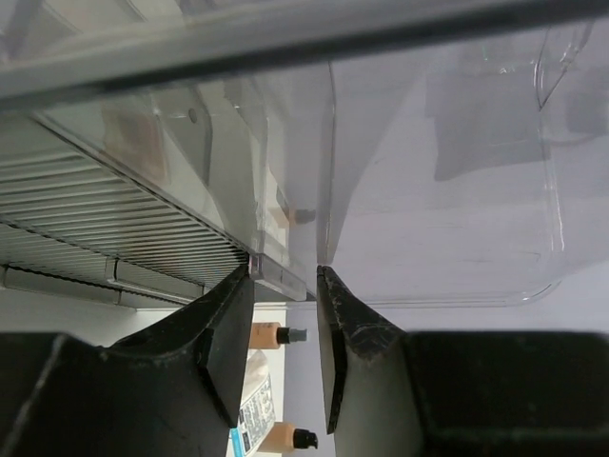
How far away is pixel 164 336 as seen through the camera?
76 millimetres

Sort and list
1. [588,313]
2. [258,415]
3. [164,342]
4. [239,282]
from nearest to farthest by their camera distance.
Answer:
[164,342], [239,282], [258,415], [588,313]

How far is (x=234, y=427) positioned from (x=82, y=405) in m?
0.07

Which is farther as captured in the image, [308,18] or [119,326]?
[119,326]

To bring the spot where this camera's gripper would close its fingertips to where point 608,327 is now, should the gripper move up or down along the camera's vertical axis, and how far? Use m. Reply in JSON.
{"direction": "down", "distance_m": 0.152}

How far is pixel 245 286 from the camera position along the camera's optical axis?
0.12 metres

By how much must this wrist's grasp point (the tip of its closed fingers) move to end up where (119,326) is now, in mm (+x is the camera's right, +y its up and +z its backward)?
(-132, -56, -138)

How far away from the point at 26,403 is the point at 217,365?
0.05 m

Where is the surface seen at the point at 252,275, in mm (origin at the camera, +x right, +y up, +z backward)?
(-16, -16, -134)

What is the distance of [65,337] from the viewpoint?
0.04m

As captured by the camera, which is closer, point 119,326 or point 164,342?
point 164,342

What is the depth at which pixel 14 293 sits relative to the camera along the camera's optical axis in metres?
0.21

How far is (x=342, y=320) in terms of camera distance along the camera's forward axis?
8.8cm

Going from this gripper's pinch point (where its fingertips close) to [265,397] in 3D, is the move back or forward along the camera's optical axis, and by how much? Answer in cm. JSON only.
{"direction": "forward", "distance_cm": 32.3}

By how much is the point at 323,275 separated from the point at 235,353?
0.04 meters

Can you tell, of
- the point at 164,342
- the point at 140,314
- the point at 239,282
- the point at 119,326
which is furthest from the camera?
the point at 140,314

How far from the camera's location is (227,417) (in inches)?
3.58

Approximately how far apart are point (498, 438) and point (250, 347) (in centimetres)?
51.2

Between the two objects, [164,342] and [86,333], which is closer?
[164,342]

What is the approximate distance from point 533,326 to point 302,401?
1.511 feet

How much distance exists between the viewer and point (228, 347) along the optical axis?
9.2 centimetres

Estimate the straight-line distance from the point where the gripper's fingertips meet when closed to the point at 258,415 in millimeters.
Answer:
364

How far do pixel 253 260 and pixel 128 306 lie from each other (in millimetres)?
201

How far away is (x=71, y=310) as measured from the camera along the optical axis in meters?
0.24

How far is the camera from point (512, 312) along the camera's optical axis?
708 millimetres

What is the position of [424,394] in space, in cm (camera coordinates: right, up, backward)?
(1.1, -1.3, -3.1)

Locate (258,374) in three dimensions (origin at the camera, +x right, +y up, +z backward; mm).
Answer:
(-50, -184, -481)
